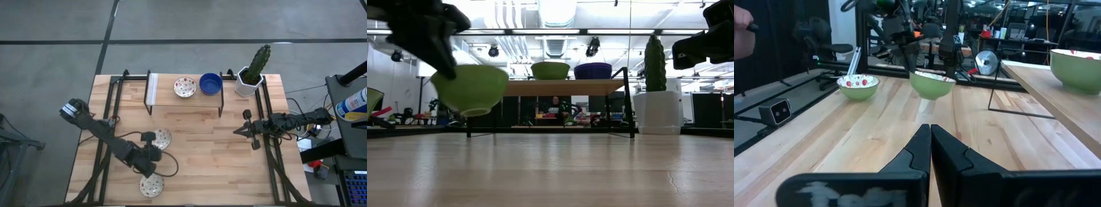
[request] Depth of the lifted bowl at pixel (932, 84) from the viewer, in centimeters?
[reply] 41.2
[request] Which is closer: the surface at (845, 45), the surface at (963, 133)?
[reply] surface at (963, 133)
[request] How far from the camera would you say the surface at (1040, 28) is, in centimeters?
[reply] 326.3
[request] Is the surface at (1053, 96) at less than 10cm from the camera?
[reply] no
